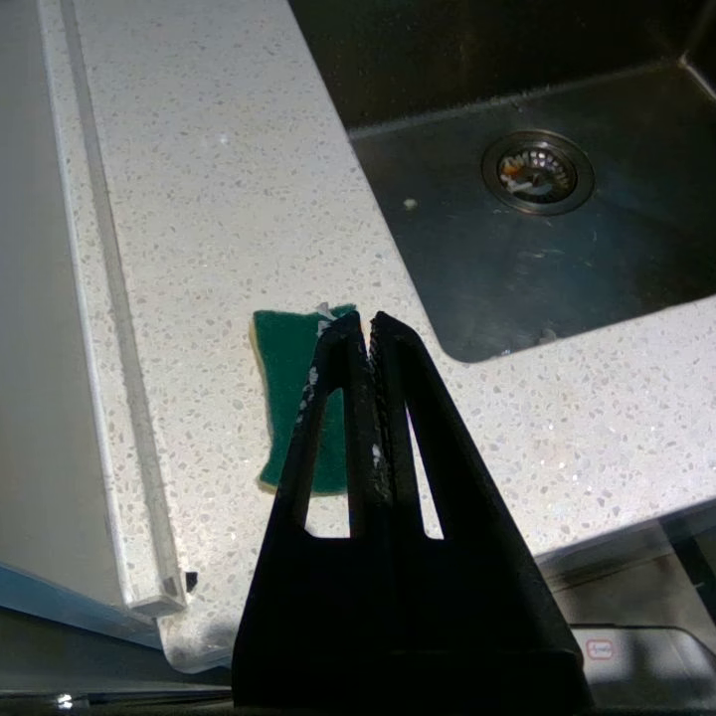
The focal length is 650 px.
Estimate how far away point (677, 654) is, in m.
0.822
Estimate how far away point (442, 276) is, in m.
0.623
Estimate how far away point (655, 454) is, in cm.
31.3
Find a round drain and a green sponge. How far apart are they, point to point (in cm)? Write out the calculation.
Round drain: pixel (537, 170), depth ~ 68.4 cm
Green sponge: pixel (285, 331), depth ~ 33.7 cm
Gap across the image ~ 31.9 cm
Depth gap = 68.4 - 33.7 = 34.7 cm
Straight-line distance = sqrt(gap across the image**2 + depth gap**2) = sqrt(31.9**2 + 34.7**2) = 47.1 cm
